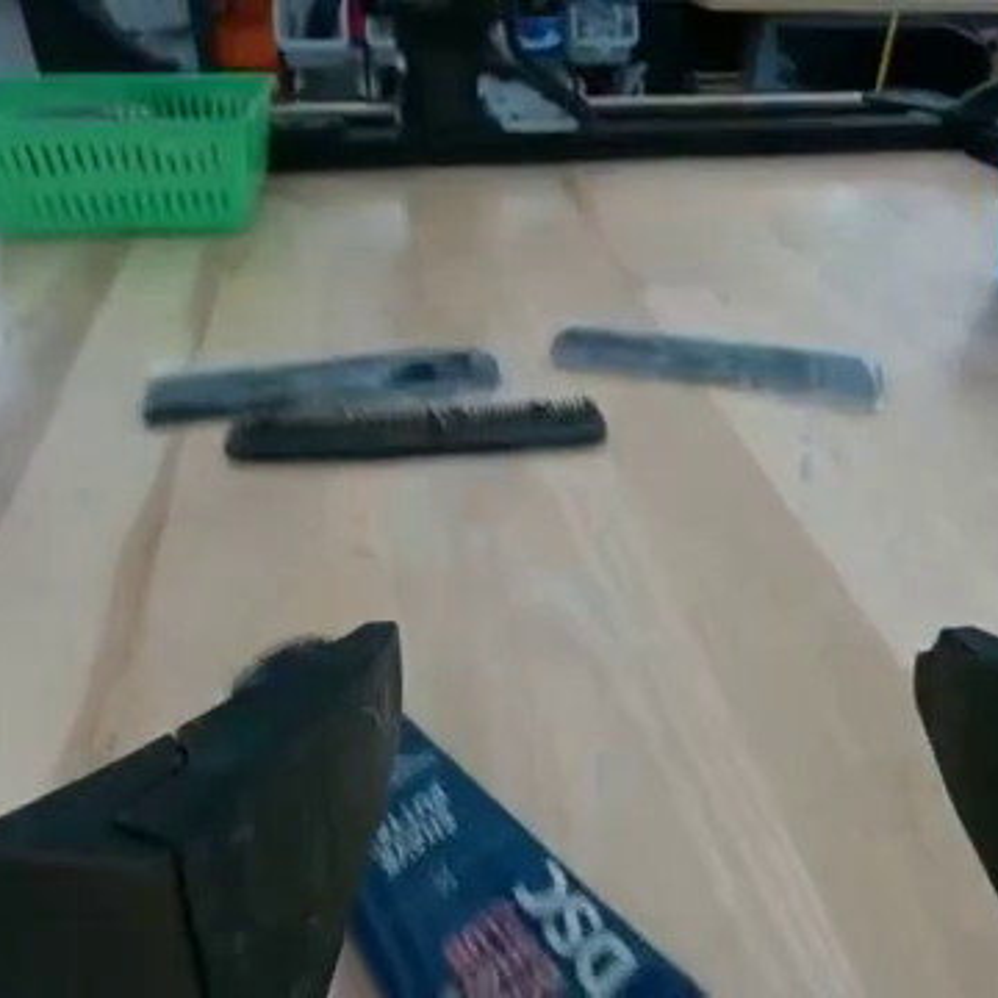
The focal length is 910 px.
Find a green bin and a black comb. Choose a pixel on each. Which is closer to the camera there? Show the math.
Green bin: pixel (81, 153), depth ≈ 43.1 cm
Black comb: pixel (284, 433), depth ≈ 30.3 cm
Comparison: 30.3 < 43.1
Closer to the camera: black comb
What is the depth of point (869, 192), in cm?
56.2
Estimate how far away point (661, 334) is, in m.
0.381
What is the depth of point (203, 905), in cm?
6.3
